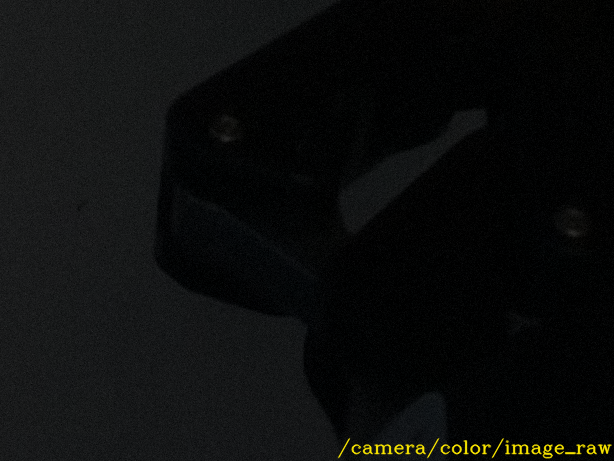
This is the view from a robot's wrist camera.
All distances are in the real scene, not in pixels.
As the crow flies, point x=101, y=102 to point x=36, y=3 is 0.033 m.
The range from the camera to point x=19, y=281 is 0.423 m.
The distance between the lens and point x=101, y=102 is 0.403 m.
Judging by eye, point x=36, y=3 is 0.392 m from the camera.
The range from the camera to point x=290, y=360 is 0.433 m.
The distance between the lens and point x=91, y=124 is 0.405 m.
